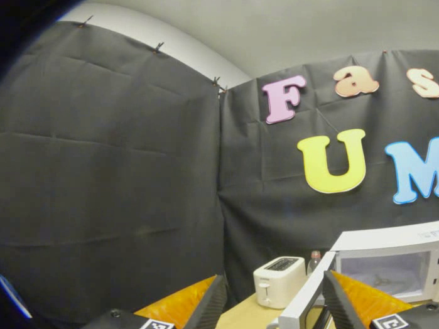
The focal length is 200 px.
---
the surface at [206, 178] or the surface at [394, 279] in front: surface at [394, 279]
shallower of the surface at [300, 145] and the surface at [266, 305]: surface at [266, 305]
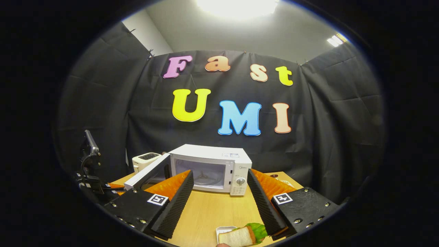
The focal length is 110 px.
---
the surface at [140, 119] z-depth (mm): 825
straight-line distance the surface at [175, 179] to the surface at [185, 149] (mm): 519
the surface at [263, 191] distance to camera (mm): 86
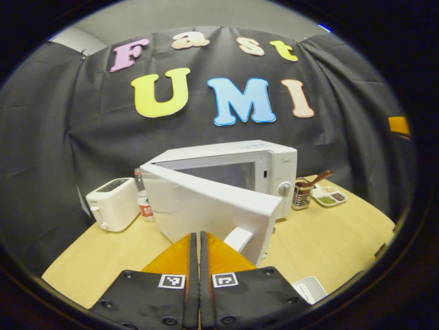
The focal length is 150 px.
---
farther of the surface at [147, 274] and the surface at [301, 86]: surface at [301, 86]
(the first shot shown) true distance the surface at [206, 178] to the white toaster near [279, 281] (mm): 749
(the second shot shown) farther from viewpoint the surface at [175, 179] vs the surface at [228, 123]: surface at [228, 123]
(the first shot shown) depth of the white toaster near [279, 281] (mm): 537
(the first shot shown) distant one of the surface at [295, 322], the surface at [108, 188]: surface at [108, 188]
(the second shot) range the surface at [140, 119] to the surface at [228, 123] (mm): 811
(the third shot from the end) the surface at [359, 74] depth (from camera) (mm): 870
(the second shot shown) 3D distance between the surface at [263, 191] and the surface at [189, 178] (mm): 91
